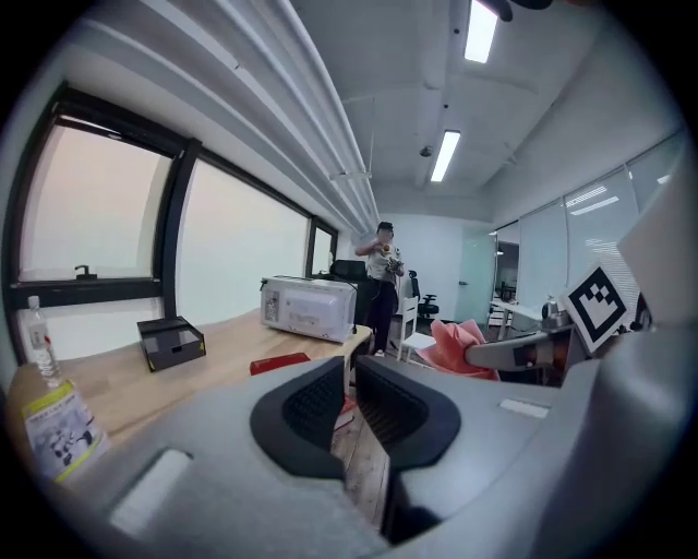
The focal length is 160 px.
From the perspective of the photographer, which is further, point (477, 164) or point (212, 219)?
point (477, 164)

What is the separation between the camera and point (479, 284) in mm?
3214

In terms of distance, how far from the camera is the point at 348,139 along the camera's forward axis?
3.267ft

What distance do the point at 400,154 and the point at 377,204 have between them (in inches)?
54.34

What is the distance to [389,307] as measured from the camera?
2015mm

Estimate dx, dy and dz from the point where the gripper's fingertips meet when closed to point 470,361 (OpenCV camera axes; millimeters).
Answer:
(138, 48, 48)

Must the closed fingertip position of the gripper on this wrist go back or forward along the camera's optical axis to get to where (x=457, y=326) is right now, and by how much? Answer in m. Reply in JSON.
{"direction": "forward", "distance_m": 0.081}

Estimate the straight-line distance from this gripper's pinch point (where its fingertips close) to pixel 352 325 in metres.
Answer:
0.714

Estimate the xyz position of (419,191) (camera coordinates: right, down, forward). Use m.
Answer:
(1.744, -2.137, 3.639)

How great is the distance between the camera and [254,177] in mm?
1173

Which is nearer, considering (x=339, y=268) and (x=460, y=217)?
(x=339, y=268)

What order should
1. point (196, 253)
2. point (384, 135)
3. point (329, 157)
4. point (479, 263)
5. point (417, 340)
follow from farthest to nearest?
point (479, 263), point (384, 135), point (417, 340), point (329, 157), point (196, 253)

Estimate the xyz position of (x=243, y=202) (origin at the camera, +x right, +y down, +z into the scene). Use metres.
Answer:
(-0.892, -0.638, 1.188)

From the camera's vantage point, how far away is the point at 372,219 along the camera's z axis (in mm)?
3052

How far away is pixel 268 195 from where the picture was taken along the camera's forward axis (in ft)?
4.746

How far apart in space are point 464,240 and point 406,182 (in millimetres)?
2005

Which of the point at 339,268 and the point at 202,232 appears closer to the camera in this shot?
the point at 202,232

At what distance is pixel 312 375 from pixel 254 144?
4.338ft

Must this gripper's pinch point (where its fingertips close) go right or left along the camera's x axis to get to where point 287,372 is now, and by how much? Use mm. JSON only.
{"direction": "left", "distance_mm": 42}

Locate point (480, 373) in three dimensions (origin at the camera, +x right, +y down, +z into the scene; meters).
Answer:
(0.152, 0.111, 0.144)

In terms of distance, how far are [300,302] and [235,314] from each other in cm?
94.3

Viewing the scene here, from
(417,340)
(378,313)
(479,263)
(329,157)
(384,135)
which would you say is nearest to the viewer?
(329,157)

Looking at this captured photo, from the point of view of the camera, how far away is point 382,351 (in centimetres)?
201.8

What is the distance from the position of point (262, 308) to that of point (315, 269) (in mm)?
1826

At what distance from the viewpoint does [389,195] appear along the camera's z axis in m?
3.833

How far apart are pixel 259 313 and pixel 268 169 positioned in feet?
3.544

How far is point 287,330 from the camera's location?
0.739 meters
